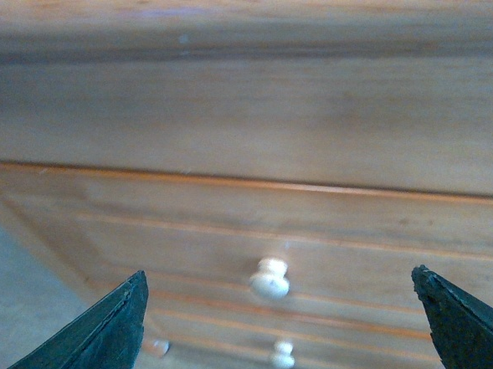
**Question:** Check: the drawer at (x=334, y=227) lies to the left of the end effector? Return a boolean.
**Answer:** False

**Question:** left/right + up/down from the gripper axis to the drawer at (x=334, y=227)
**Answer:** Right 1in; down 1in.

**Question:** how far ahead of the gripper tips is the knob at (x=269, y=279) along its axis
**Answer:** 3in.

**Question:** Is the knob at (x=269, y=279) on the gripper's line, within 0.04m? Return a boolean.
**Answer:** False

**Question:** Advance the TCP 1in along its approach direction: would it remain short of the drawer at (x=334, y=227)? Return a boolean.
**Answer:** True

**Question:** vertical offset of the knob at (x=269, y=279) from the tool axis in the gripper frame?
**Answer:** Down 3in.

